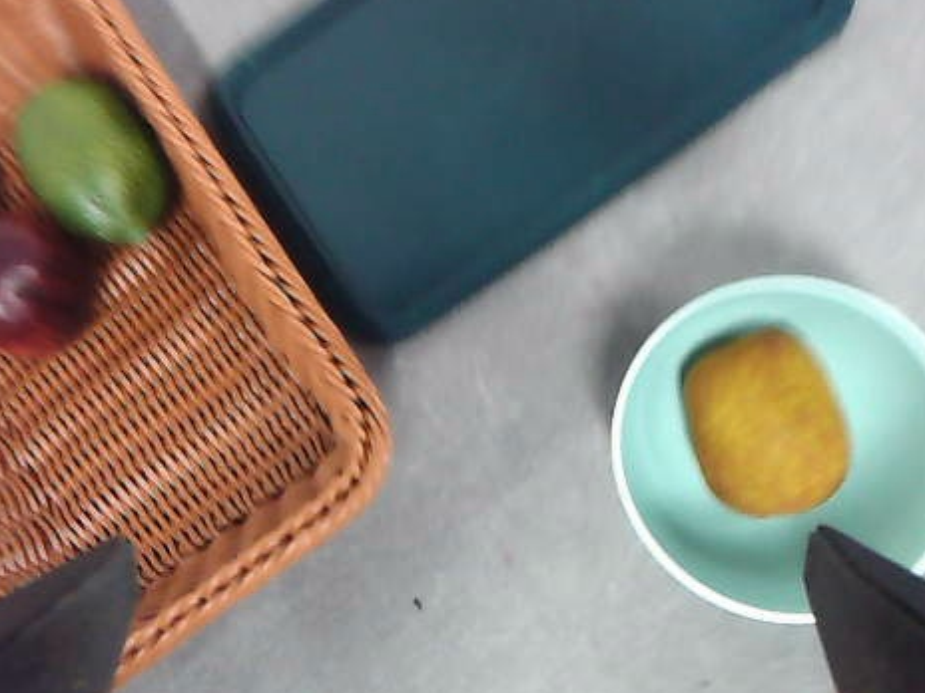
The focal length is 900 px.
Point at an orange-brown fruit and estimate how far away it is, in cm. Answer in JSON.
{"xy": [764, 423], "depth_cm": 33.3}
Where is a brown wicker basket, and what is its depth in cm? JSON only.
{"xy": [200, 439], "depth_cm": 41.0}
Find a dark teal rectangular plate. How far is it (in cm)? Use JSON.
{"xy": [541, 82], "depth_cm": 41.0}
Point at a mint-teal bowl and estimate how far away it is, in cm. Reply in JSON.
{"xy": [916, 385], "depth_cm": 33.8}
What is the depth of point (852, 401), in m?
0.366
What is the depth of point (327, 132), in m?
0.424
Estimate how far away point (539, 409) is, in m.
0.392
